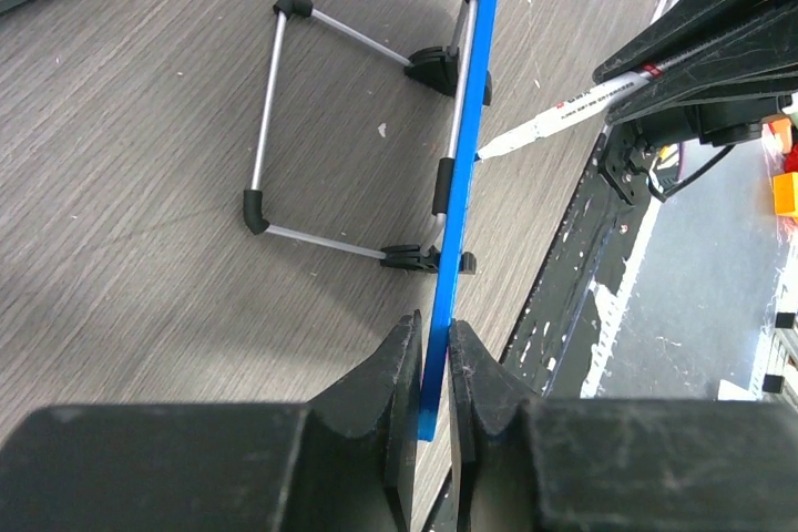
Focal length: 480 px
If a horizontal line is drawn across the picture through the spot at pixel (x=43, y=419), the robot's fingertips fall above it.
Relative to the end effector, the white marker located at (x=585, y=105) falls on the right.
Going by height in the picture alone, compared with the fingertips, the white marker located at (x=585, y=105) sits higher.
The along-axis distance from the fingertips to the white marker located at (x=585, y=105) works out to 9.6 centimeters.
